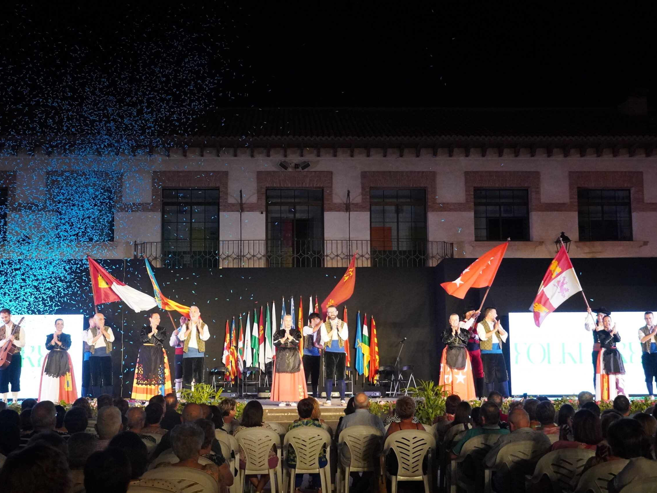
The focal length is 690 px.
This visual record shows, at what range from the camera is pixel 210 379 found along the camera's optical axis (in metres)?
14.3

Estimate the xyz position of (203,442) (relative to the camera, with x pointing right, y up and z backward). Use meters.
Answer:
(-0.81, -1.28, -4.51)

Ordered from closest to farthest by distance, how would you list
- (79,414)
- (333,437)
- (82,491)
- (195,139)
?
1. (82,491)
2. (79,414)
3. (333,437)
4. (195,139)

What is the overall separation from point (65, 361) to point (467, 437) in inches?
327

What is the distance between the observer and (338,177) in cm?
1651

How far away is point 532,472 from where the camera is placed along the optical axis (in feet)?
15.9

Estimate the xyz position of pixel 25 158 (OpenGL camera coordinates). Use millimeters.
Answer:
(-7067, 2058, -16018)

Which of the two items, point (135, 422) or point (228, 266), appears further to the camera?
point (228, 266)

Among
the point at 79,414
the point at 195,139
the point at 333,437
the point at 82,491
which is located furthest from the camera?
the point at 195,139

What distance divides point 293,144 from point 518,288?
19.7 feet

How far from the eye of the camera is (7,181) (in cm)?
1593

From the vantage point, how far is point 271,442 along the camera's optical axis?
601cm

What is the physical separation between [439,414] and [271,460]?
2.76 meters

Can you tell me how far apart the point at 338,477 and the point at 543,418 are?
185 centimetres

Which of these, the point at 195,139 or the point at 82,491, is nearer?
the point at 82,491

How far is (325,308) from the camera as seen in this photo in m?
13.3

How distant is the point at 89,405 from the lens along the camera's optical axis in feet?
21.7

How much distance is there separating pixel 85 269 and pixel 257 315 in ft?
12.5

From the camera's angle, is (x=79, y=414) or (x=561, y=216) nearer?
(x=79, y=414)

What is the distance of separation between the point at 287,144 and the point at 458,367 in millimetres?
7176

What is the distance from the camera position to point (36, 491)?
100.0 inches

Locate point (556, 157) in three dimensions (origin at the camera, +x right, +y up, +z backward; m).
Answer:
(5.49, 2.15, -16.85)

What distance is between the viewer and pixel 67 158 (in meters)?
16.1
